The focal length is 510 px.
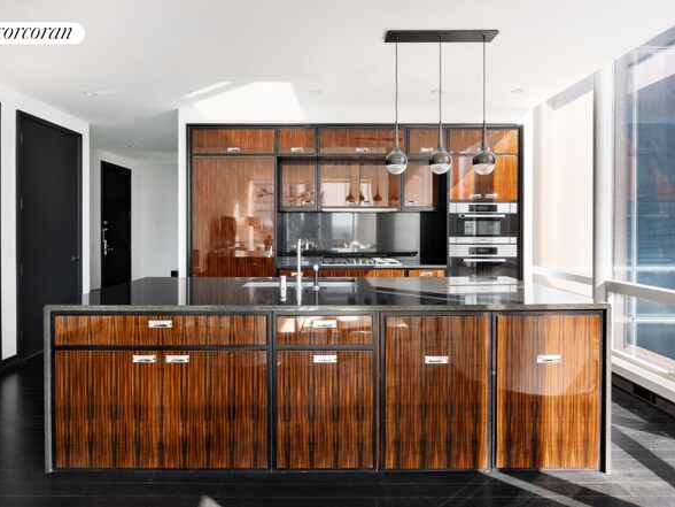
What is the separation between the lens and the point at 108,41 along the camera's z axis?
3453 mm

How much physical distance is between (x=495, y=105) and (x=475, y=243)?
1428 mm

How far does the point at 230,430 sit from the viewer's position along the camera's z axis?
2.53 metres

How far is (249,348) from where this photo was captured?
98.7 inches

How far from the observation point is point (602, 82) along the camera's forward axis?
14.4 feet

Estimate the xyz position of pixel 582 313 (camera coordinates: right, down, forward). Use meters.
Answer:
(1.21, 0.30, 2.57)

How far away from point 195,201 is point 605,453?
13.9 feet

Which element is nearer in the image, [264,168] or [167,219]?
[264,168]

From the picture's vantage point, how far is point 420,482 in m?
2.50

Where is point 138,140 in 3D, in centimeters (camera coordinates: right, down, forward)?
(-279, -157, 712)

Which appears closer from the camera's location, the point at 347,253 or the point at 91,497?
the point at 91,497

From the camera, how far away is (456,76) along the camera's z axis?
4.29m

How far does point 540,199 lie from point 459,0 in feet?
10.5

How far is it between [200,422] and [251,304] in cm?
64

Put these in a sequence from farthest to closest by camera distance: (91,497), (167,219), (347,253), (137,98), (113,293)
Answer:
(167,219) → (347,253) → (137,98) → (113,293) → (91,497)

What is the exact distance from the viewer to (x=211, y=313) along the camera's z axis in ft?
8.20

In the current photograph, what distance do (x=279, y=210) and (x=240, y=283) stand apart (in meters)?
2.27

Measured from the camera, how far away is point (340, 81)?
4.39 meters

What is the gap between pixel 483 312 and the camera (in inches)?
101

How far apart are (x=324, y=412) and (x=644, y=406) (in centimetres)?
252

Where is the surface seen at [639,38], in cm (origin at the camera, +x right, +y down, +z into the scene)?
(203, -144, 350)

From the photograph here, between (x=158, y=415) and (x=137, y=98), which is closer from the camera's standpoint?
(x=158, y=415)

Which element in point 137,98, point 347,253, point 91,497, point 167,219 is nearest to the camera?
point 91,497
